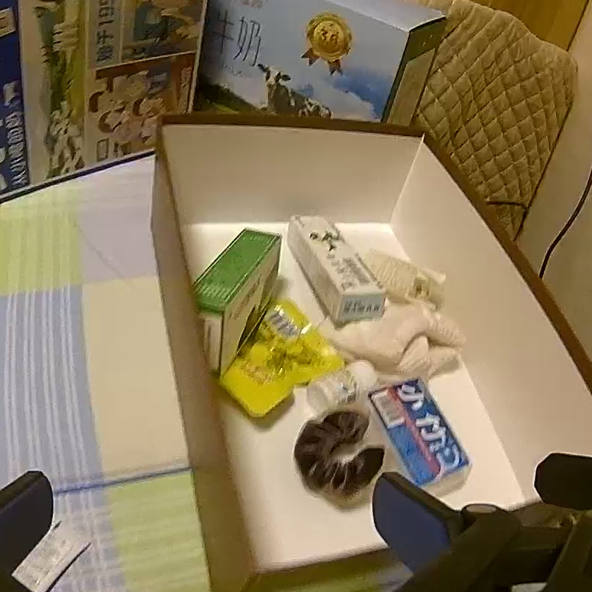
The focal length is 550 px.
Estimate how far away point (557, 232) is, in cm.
79.8
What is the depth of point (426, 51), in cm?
45.6
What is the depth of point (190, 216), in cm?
48.6
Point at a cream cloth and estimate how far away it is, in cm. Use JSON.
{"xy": [403, 334], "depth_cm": 37.7}
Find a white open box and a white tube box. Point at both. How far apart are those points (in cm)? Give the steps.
White open box: pixel (484, 233), depth: about 38.9 cm
White tube box: pixel (336, 277), depth: about 40.5 cm
Offset across the image: about 12.6 cm
Depth offset = 40.5 - 38.9 = 1.6 cm
Distance = sqrt(offset across the image^2 + depth offset^2) = sqrt(12.6^2 + 1.6^2) = 12.7 cm
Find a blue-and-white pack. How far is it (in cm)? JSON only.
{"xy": [419, 433], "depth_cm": 34.9}
